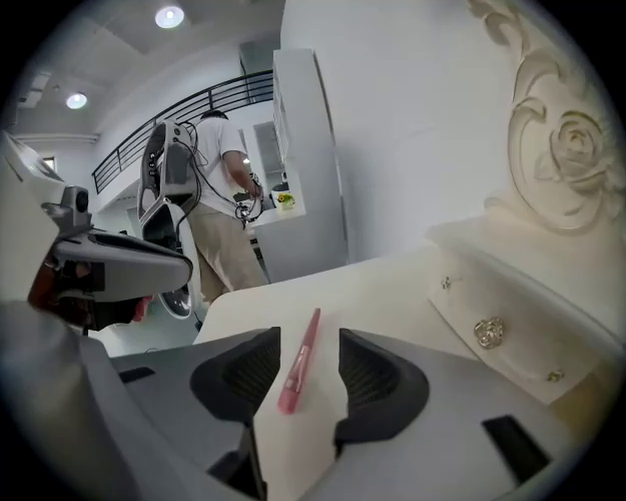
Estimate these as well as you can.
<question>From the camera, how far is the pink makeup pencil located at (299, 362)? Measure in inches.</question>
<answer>The camera is 4.7 inches from the pink makeup pencil located at (299, 362).</answer>
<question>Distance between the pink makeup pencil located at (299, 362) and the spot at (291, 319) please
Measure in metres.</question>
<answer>They're about 0.063 metres apart.</answer>
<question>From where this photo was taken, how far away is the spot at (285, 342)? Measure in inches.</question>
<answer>Close to 5.9 inches.</answer>
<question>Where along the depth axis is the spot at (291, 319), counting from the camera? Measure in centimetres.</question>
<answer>17.8 centimetres, roughly.</answer>
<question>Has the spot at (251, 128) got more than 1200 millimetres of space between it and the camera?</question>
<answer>Yep.</answer>
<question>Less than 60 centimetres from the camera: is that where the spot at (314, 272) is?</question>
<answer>Nope.</answer>
